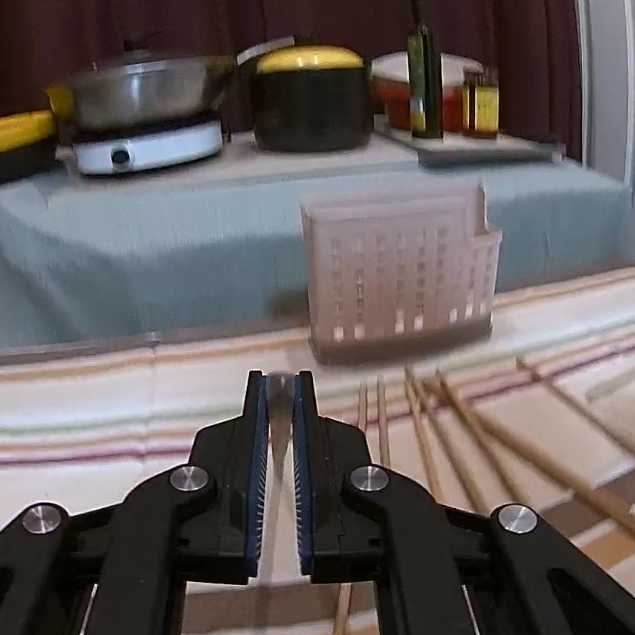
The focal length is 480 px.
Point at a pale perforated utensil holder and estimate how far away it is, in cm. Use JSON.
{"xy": [399, 274], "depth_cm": 41.0}
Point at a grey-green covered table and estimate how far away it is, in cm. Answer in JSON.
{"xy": [143, 234], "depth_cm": 61.1}
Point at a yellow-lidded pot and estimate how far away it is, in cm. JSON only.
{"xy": [311, 101], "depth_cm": 72.9}
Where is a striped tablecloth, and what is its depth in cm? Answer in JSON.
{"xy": [49, 465], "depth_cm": 32.5}
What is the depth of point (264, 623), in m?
0.204
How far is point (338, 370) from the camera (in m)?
0.433
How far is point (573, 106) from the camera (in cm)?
100.1
